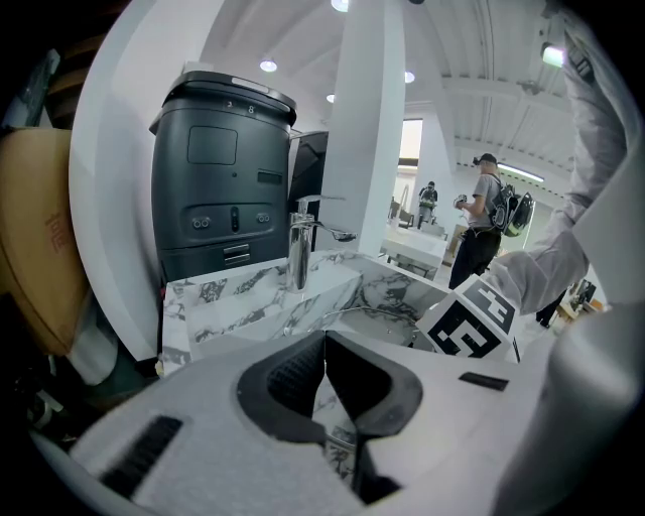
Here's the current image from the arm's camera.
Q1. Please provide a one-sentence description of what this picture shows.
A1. A wide-angle view over a gripper shows a marble-patterned sink with a tap, a large dark machine behind it, and people standing in a bright white room in the background.

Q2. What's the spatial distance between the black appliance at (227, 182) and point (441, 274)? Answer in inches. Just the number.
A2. 135.7

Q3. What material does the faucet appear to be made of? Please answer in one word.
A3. Metal

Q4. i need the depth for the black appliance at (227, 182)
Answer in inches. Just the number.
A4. 16.7

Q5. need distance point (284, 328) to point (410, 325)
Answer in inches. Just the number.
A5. 12.3

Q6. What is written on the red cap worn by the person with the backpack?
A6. The cap is dark, not red.

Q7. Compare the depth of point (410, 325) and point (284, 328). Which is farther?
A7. point (410, 325)

